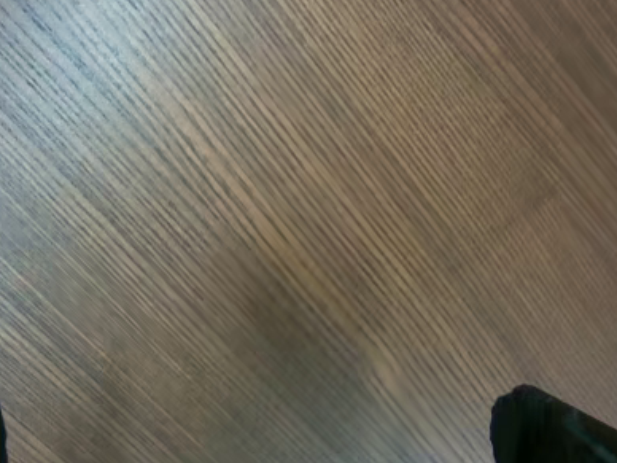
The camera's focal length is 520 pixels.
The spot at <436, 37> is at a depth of 18.7 cm.
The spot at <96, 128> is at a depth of 16.2 cm.
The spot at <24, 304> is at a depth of 16.1 cm.
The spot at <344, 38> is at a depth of 17.9 cm.
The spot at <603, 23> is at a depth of 20.2 cm.
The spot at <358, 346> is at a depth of 19.0 cm.
